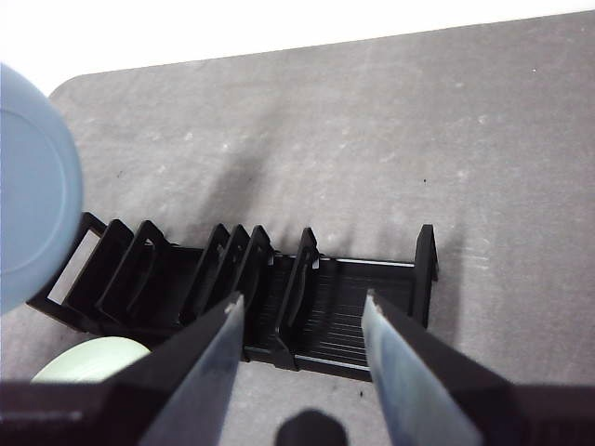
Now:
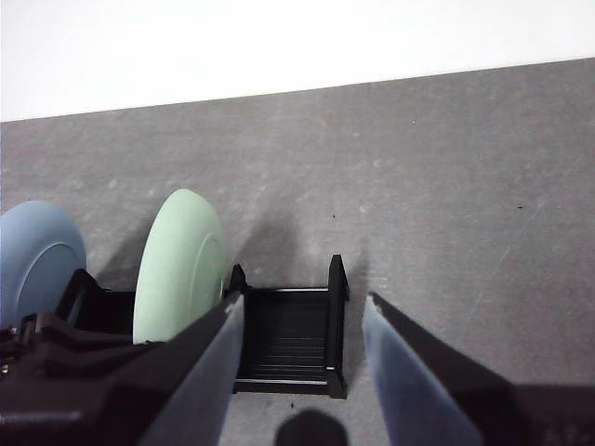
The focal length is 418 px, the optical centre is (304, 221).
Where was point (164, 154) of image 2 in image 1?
[240, 107]
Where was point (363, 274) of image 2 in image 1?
[458, 251]
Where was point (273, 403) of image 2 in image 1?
[340, 388]
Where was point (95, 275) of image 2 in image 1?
[163, 229]
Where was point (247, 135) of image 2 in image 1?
[330, 86]
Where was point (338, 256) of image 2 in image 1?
[430, 228]
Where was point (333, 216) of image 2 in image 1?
[423, 180]
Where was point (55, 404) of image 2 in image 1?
on the gripper
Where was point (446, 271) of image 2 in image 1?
[568, 256]
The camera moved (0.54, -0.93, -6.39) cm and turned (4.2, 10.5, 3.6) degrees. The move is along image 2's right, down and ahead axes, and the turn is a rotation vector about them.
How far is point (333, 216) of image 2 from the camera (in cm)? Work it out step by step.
Same point in image 1: (423, 180)
Lens distortion: small
Without the rotation = (423, 180) rotated by (-4.2, -10.5, -3.6) degrees = (341, 207)
Parallax in y = 207 − 216 = -9 px, too small to triangulate
Depth ≈ 55.7 cm
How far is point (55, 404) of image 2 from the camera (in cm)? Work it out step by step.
Same point in image 1: it moves with the camera, so can't triangulate
Depth ≈ 5.4 cm
